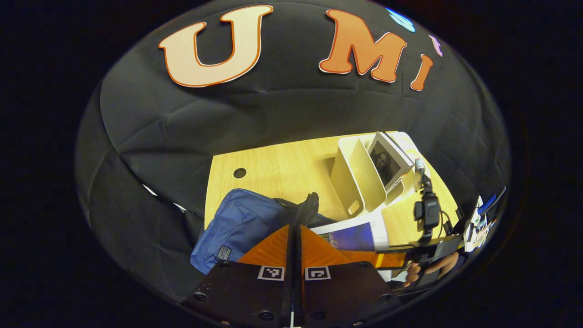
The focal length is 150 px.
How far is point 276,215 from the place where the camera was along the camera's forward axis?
36.6 cm

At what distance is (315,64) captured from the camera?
0.336 m

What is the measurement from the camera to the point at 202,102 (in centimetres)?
38.6

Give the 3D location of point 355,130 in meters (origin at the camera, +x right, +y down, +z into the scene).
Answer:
(0.357, -0.232, 0.710)

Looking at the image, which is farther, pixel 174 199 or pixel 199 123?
pixel 174 199

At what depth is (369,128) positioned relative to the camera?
70.6 centimetres

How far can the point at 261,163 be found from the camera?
642mm

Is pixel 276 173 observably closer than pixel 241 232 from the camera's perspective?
No

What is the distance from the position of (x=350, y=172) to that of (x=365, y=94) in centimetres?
39.7

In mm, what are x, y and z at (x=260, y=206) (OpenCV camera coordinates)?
(-82, 117, 382)

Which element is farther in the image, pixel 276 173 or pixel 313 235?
pixel 276 173

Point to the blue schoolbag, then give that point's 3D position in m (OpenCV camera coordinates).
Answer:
[241,223], at (-0.128, 0.164, 0.344)

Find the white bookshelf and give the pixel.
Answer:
[360, 182]

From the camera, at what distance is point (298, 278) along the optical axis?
0.205ft

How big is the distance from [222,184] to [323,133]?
0.546 metres

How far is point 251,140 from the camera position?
0.639 metres

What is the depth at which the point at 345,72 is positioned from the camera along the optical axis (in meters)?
0.370

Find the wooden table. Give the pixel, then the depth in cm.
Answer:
(273, 164), 63.7 cm

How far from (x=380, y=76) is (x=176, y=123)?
82.2 cm

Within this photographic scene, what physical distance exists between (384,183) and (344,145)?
0.654 ft
